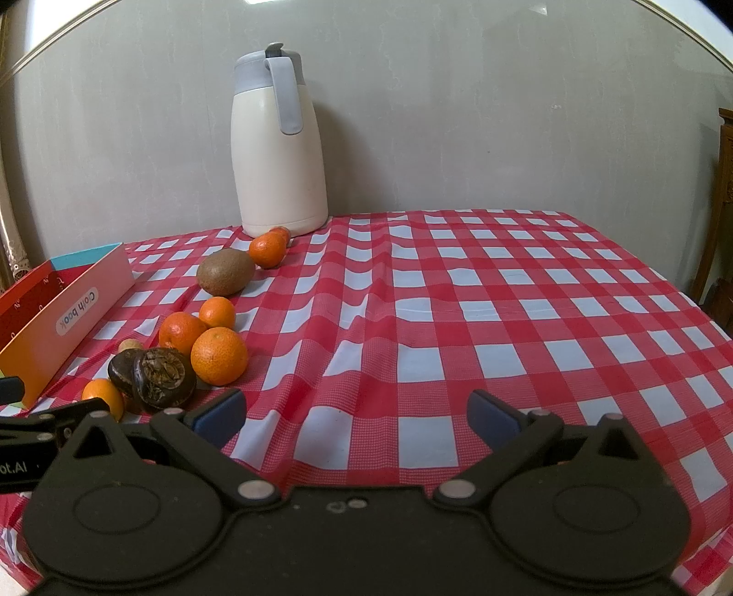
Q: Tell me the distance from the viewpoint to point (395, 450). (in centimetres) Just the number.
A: 16.5
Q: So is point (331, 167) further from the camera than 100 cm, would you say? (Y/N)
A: N
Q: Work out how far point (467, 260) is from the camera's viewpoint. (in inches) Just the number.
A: 14.2
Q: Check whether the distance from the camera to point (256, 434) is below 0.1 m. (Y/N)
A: N
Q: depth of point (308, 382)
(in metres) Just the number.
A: 0.206
